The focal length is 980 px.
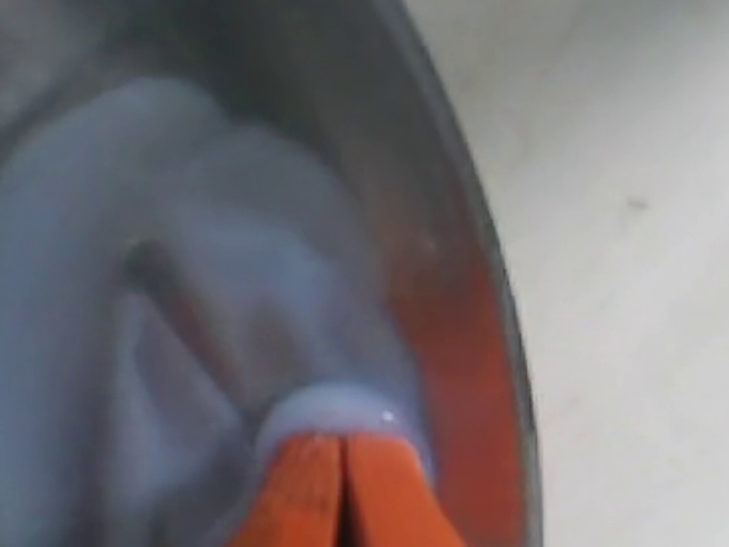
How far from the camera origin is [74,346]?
109mm

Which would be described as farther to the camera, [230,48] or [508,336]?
[508,336]

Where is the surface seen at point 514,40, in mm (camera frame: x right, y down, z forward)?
(19, -29, 122)

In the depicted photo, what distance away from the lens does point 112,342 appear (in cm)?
11.1

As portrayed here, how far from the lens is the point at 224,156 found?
0.111 metres

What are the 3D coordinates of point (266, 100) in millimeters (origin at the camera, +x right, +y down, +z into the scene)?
(-11, -20, 111)

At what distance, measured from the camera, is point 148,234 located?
10.9cm

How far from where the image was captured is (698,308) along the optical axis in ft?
0.477

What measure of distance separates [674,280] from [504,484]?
0.038 meters

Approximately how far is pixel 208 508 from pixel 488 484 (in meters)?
0.039

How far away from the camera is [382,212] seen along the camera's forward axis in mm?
120

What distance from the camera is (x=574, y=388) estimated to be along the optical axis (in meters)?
0.139

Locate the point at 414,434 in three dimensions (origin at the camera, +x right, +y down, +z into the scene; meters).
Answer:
(0.006, 0.021, 0.128)

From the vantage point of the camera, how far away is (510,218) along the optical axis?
5.04 inches

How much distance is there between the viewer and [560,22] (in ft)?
0.407

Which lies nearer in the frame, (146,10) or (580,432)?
(146,10)

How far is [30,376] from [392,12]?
0.191ft

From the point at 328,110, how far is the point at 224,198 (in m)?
0.016

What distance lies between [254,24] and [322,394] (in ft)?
0.148
